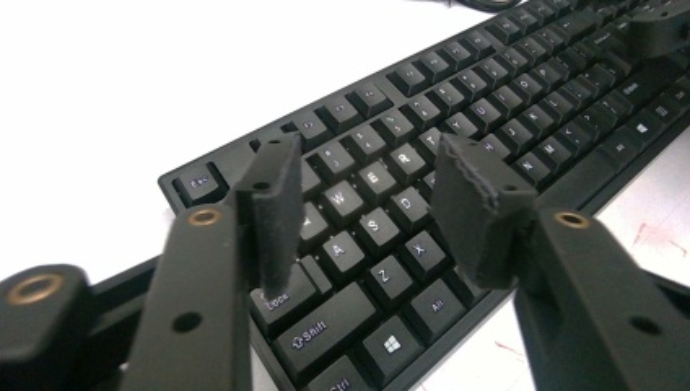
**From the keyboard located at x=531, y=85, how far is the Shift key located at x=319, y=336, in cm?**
17.7

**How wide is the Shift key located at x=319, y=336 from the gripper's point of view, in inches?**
0.7

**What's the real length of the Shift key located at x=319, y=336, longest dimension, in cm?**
3.8

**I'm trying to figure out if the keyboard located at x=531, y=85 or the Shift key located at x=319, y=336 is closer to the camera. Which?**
Shift key

